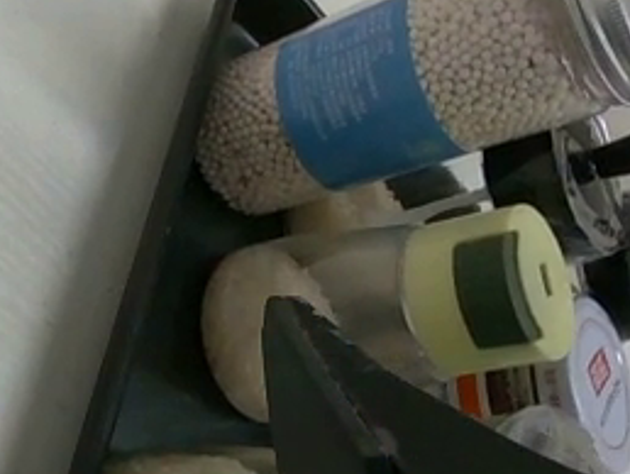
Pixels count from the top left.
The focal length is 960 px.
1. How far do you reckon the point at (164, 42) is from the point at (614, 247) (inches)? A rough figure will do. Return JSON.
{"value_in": 7}
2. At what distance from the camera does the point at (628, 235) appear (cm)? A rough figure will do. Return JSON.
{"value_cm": 38}
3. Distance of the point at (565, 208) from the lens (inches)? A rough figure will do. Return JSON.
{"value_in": 13}
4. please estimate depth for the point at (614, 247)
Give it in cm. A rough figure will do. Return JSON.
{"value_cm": 35}
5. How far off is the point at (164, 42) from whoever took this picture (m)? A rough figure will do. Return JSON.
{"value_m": 0.34}
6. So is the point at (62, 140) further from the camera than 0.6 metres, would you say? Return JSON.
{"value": false}
